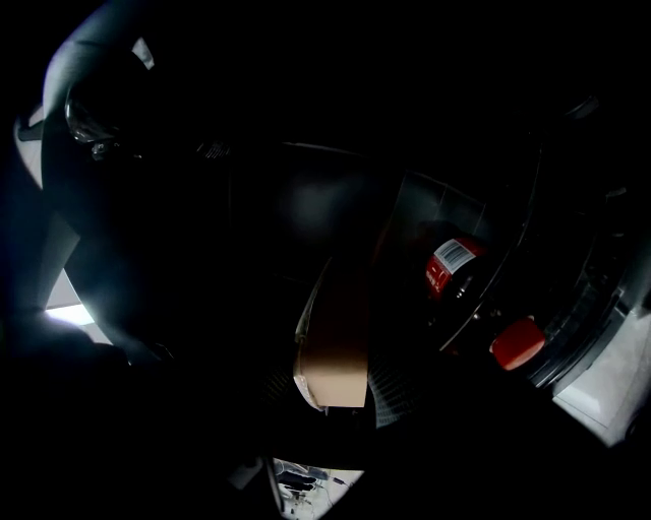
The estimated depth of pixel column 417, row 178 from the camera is 8.6 inches.
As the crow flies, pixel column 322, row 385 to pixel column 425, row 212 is 11.4 inches.
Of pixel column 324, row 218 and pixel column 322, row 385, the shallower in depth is pixel column 322, row 385.
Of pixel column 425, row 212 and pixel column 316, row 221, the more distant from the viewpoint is pixel column 316, row 221.
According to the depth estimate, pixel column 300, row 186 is 11.1 inches from the camera.
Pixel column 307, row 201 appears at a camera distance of 11.5 inches.
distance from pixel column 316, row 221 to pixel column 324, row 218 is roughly 0.7 inches
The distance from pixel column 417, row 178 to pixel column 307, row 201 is 8.1 inches.
